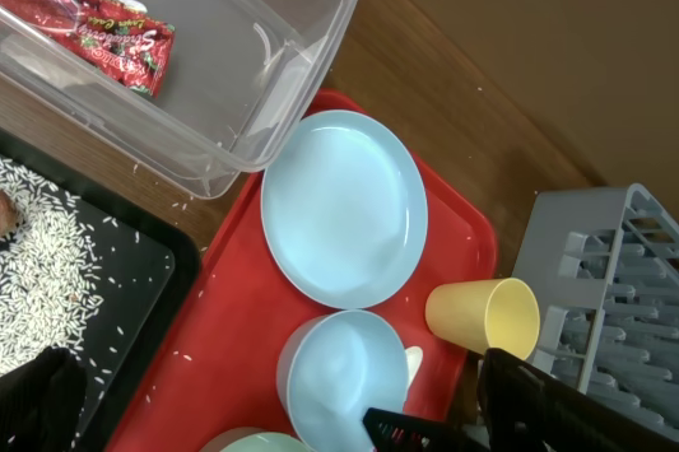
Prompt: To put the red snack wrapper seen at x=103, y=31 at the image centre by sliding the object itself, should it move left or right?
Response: right

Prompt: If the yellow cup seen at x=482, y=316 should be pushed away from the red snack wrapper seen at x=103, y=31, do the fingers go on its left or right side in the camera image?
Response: left

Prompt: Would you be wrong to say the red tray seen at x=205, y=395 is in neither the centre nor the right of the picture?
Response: no

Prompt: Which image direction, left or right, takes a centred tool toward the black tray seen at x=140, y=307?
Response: left

